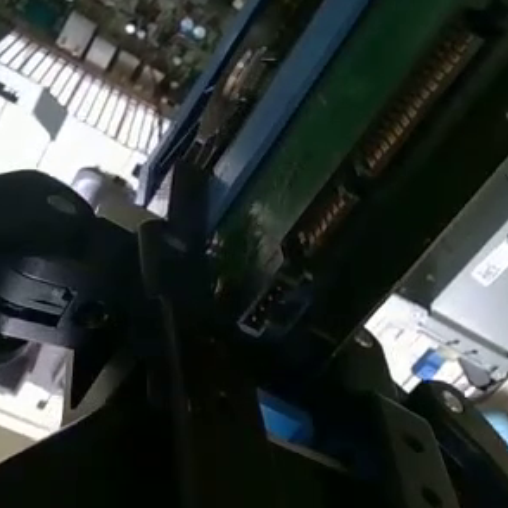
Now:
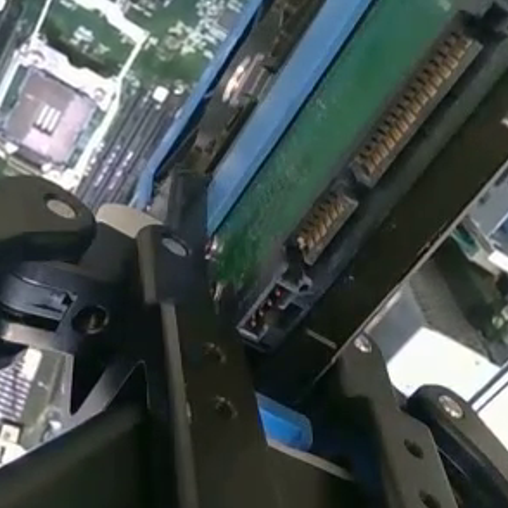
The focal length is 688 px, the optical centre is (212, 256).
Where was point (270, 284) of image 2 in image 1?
moved
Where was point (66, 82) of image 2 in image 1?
out of view
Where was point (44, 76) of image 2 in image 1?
out of view
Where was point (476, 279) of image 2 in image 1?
out of view
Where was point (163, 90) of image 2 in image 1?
out of view
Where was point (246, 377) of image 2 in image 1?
on the gripper
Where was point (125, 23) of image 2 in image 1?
out of view
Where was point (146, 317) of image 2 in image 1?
on the gripper
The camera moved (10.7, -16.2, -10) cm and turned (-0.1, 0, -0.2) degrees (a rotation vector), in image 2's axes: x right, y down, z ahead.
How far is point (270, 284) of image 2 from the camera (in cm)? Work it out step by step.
Same point in image 1: it moved, so can't triangulate
Depth ~ 11.3 cm
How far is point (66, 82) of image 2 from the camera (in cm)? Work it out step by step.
Same point in image 1: out of view, so can't triangulate
Depth ~ 47.7 cm
